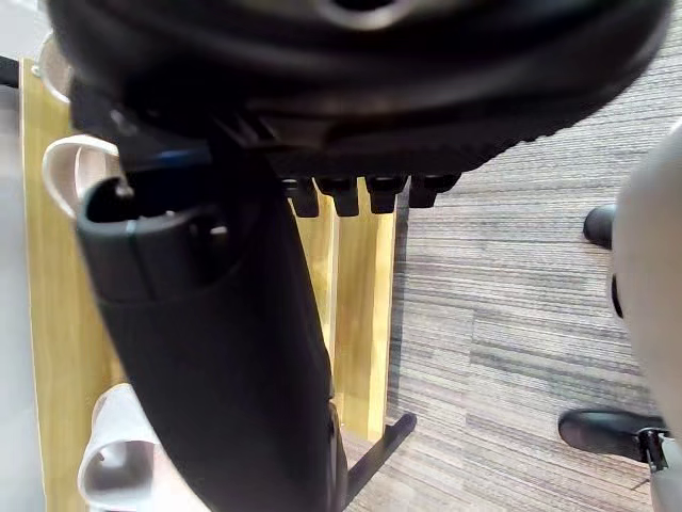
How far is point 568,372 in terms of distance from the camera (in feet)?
1.67

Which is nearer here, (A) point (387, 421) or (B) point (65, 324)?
(B) point (65, 324)

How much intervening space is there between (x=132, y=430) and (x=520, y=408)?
1.841ft

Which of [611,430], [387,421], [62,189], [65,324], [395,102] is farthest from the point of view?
[387,421]

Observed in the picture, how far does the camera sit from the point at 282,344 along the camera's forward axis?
55 mm

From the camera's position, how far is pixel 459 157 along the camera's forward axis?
63 millimetres

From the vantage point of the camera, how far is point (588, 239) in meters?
0.48

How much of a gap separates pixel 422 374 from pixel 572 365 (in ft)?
0.84

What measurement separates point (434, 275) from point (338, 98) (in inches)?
23.75

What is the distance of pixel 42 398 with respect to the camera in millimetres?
340

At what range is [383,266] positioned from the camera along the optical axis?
579mm

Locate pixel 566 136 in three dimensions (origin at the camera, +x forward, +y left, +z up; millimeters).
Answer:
(495, -336, 189)

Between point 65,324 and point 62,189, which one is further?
point 65,324

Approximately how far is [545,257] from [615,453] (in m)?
0.30

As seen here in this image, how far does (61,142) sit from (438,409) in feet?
2.20

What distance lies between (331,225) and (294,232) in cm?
35.4

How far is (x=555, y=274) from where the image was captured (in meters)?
0.51

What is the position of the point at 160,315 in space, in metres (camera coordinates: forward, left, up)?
(0.045, 0.026, -0.008)

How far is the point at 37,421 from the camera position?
0.34 m

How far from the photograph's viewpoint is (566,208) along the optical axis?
50.1 centimetres

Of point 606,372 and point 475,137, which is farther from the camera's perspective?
point 606,372

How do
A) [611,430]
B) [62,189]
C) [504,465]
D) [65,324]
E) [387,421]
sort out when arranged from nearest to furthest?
[62,189] < [65,324] < [611,430] < [504,465] < [387,421]

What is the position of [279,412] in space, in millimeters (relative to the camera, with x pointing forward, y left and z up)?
(56, 12, -27)
